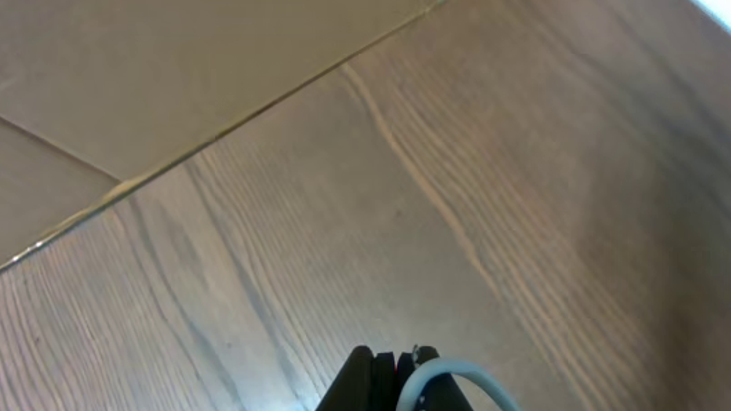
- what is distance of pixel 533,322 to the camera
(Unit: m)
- ~0.376 m
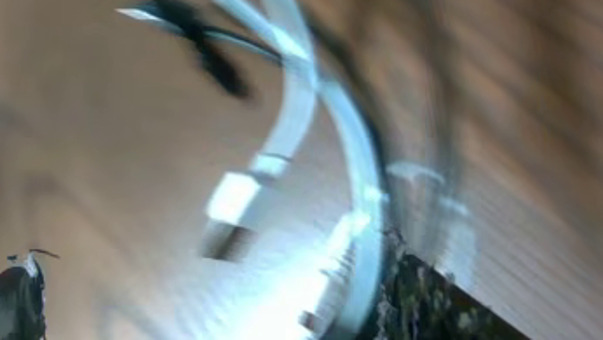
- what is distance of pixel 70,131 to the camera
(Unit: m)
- ~0.387 m
